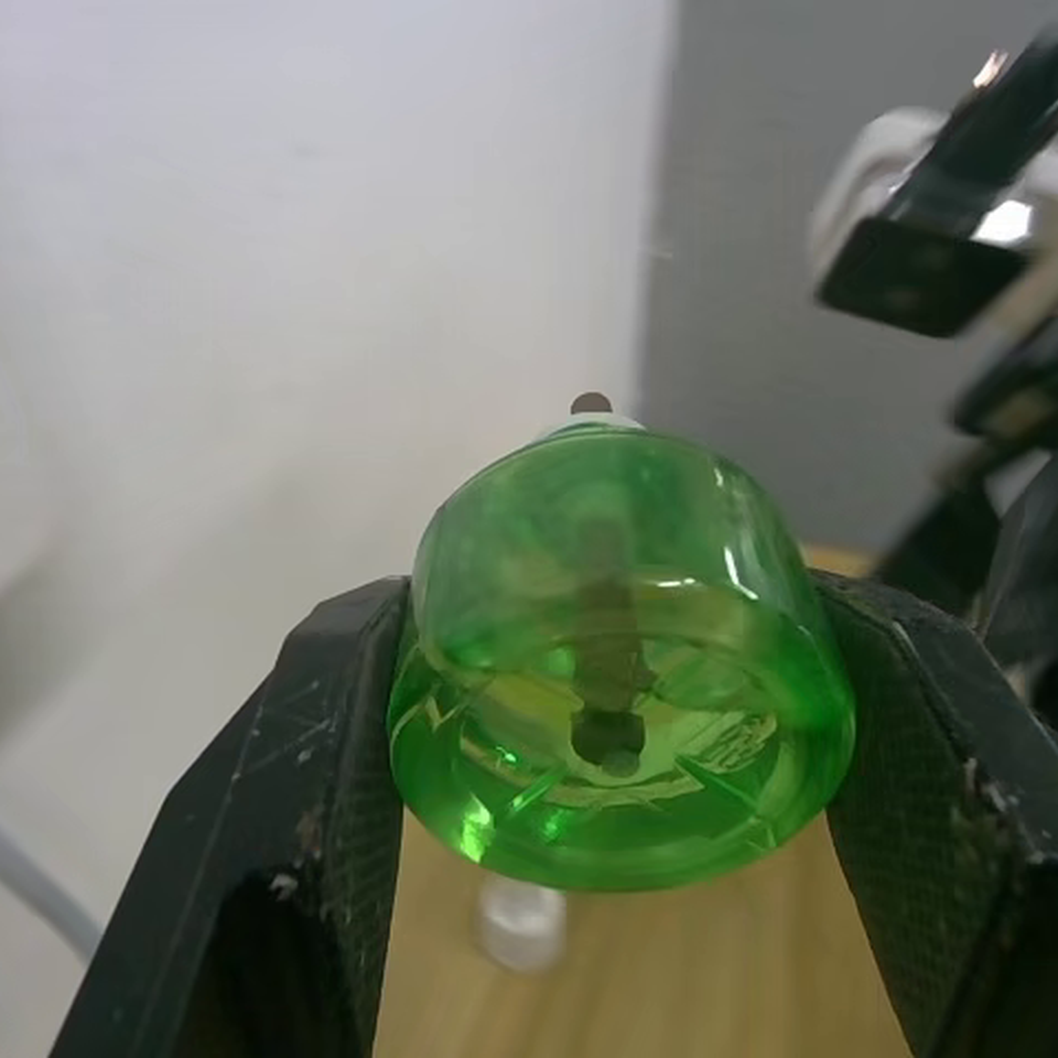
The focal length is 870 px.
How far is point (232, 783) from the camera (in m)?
0.065
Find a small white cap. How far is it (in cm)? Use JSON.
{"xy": [538, 942], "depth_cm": 33.1}
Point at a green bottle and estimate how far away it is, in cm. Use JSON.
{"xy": [622, 704], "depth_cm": 7.9}
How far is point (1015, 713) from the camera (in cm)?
6.8
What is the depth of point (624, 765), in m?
0.082
